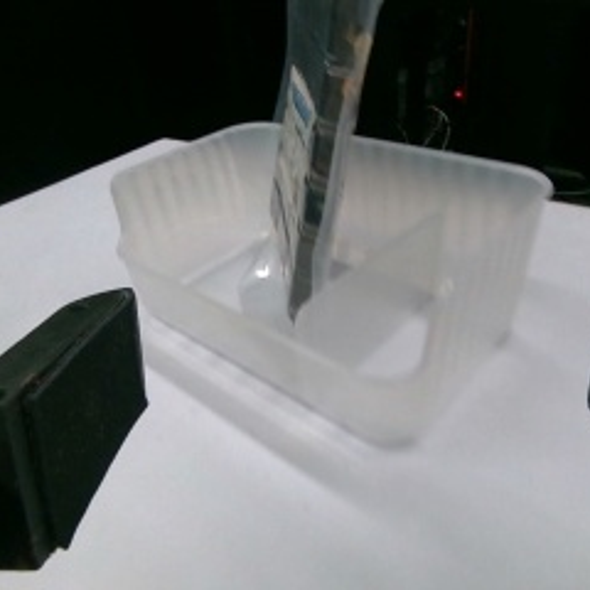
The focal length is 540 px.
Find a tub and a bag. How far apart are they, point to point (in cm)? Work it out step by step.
Tub: pixel (485, 247), depth ≈ 22.8 cm
Bag: pixel (315, 136), depth ≈ 22.8 cm
Offset in the image plane ≈ 8.6 cm
Depth offset = 22.8 - 22.8 = 0.0 cm
Straight-line distance = √(offset in the image plane² + depth offset²) = √(8.6² + 0.0²) = 8.6 cm
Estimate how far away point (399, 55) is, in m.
1.64
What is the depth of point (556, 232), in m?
0.40
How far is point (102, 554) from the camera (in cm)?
22.4
